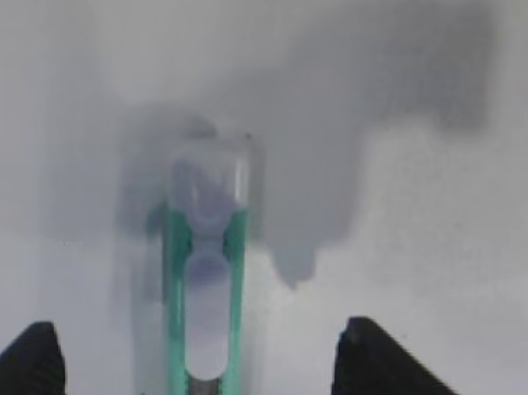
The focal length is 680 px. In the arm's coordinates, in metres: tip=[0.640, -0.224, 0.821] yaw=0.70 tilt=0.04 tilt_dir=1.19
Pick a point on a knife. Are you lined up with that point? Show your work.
Knife: at (203, 348)
Going straight down, the gripper lands at: (193, 301)
Error right in the picture ≈ 0.002 m
Error up in the picture ≈ -0.010 m
Picture right, in the arm's axes = (cos(yaw), sin(yaw)) = (cos(0.70), sin(0.70)) = (0.765, 0.644)
Picture up, in the arm's axes = (-sin(yaw), cos(yaw)) = (-0.644, 0.765)
Move = error right × picture right + error up × picture up = 0.002 × (0.765, 0.644) + (-0.010) × (-0.644, 0.765) = (0.008, -0.006) m
Goal = tip + move = (0.640, -0.224) + (0.008, -0.006) = (0.648, -0.230) m
Distance to move = √(0.008² + (-0.006)²) = 0.010 m
Lined up (within 0.02 m)? 0.010 < 0.02, so yes
